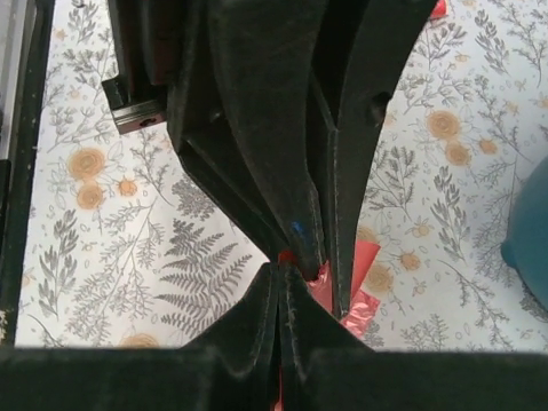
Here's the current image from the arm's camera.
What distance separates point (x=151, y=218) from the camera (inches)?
18.4 in
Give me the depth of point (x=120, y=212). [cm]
47.0 cm
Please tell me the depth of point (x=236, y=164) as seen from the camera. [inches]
5.7 in
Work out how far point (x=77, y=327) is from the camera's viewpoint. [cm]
42.2 cm
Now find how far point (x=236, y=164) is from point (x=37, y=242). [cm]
38.8 cm
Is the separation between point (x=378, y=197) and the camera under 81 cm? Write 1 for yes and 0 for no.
1
